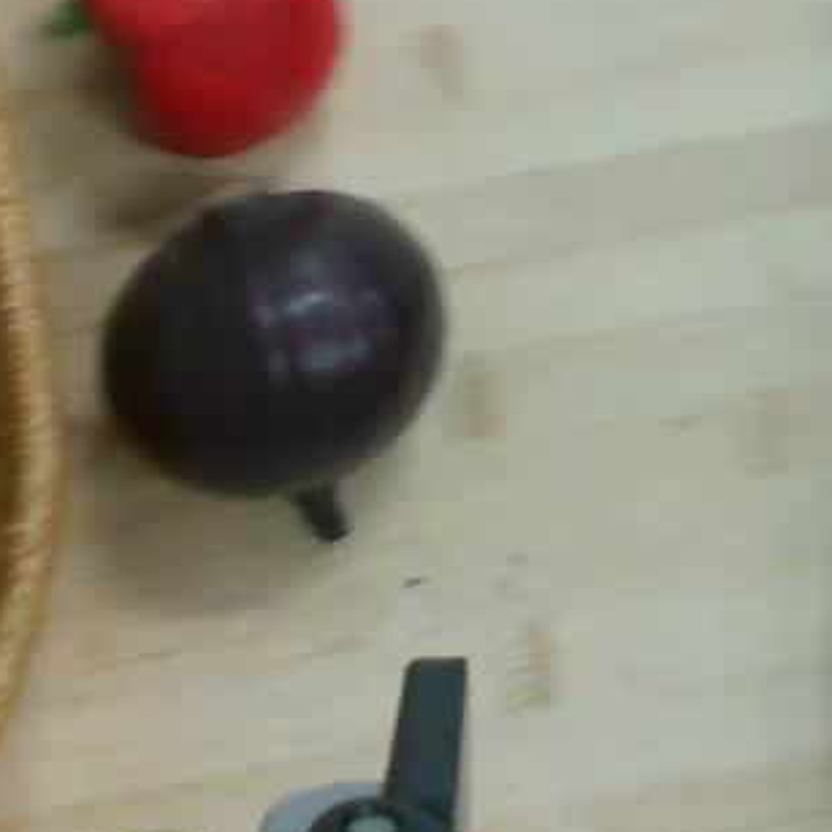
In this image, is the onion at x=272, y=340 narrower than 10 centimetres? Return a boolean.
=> true
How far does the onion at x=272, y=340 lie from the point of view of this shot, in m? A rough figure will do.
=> 0.36
